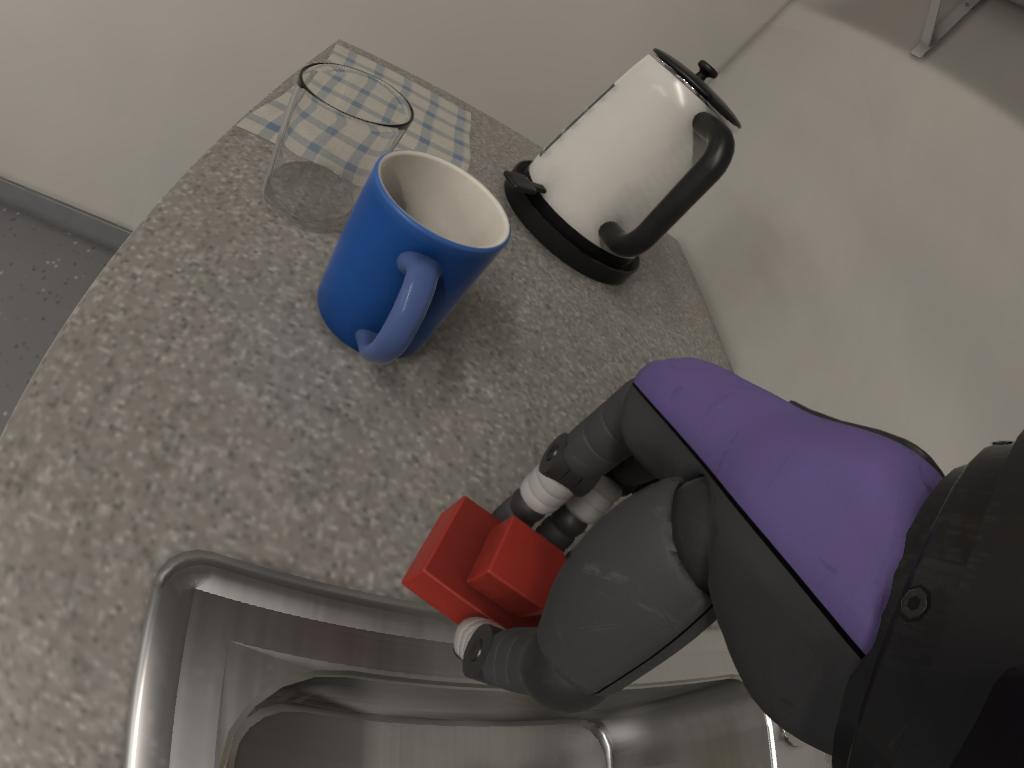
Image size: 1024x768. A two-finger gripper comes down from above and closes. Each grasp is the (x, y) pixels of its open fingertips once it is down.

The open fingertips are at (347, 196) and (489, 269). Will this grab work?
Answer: Yes

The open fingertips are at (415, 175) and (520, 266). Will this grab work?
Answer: No

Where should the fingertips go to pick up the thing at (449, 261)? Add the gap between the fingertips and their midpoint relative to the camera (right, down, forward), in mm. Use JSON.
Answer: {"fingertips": [[345, 194], [470, 302]], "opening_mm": 90, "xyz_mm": [-55, -71, 246]}

